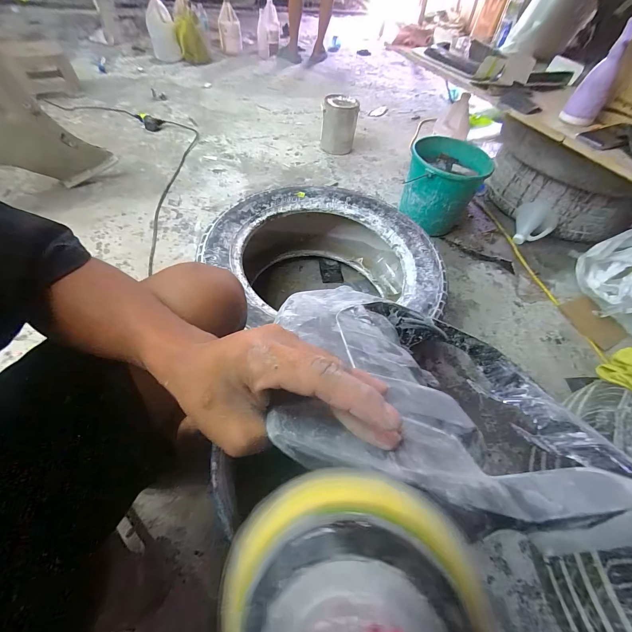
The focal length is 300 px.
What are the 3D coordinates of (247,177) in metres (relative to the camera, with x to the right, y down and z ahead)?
(-0.291, -0.589, 1.288)

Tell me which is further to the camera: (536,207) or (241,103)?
(241,103)

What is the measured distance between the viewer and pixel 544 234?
1.211m

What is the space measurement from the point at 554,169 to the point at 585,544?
1.356 metres

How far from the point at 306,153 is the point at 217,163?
1.413 ft

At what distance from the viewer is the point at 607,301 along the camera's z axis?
89.2cm

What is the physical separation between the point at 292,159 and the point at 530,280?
1.131m

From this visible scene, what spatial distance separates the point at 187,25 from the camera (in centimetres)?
200.0

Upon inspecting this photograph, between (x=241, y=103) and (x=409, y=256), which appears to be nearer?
(x=409, y=256)

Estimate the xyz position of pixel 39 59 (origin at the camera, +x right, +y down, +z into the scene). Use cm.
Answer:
(-145.7, -135.2, 159.1)

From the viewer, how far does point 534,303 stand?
1015 millimetres

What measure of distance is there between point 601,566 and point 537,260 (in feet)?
3.378

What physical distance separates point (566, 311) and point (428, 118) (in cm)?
152.6

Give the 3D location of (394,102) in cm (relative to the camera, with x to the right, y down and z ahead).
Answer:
(51.9, -141.4, 200.2)

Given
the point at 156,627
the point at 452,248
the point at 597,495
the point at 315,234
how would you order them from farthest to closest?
1. the point at 452,248
2. the point at 315,234
3. the point at 156,627
4. the point at 597,495

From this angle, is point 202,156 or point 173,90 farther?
point 173,90

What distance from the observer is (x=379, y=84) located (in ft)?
7.363

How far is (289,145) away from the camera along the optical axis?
1.525 m

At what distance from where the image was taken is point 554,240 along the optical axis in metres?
1.283

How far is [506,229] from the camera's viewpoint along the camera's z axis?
127.0 centimetres

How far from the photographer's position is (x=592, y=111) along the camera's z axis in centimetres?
85.4

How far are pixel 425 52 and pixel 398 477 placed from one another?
171.9 centimetres

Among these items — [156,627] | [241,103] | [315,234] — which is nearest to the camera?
[156,627]
